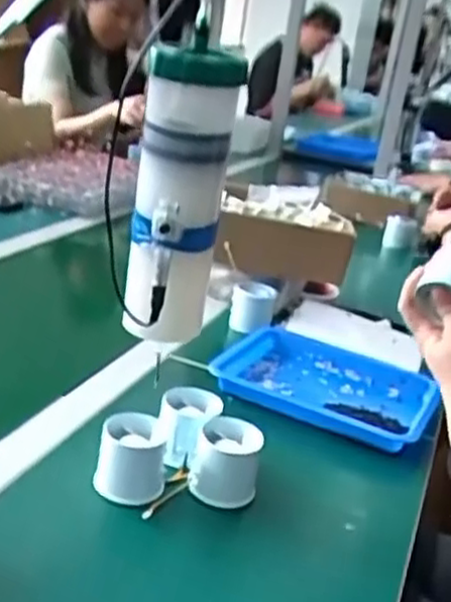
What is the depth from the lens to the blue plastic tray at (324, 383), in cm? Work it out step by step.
Edges: (222, 352), (427, 427)
Real size across the line of sight ≈ 23.2 cm
Size in pixels = √((427 − 222)² + (427 − 352)²) = 218 px
Focal length ≈ 750 px
Distance from the camera = focal length × real size ÷ size in pixels = 750 × 23.2 ÷ 218 = 79.8 cm
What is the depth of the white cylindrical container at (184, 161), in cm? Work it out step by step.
Edges: (203, 20), (158, 343)
Real size across the line of sight ≈ 20.3 cm
Size in pixels = √((203 − 158)² + (343 − 20)²) = 326 px
Distance from the camera = focal length × real size ÷ size in pixels = 750 × 20.3 ÷ 326 = 46.7 cm
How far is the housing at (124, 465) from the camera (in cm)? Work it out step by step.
Edges: (128, 411), (128, 506)
Real size across the line of sight ≈ 7.5 cm
Size in pixels = 506 − 411 = 95 px
Distance from the camera = focal length × real size ÷ size in pixels = 750 × 7.5 ÷ 95 = 59.2 cm
